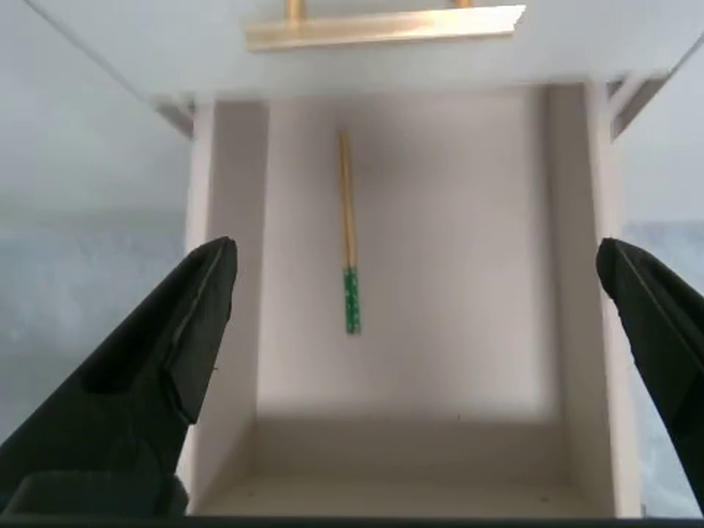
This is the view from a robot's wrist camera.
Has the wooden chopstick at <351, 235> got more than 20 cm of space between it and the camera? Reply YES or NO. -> YES
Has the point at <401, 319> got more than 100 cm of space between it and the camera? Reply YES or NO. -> NO
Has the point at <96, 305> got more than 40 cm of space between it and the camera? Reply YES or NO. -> YES
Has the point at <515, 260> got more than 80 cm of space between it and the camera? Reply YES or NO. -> NO
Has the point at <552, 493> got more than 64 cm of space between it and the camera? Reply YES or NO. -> NO
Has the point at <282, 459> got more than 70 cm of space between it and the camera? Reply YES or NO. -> NO
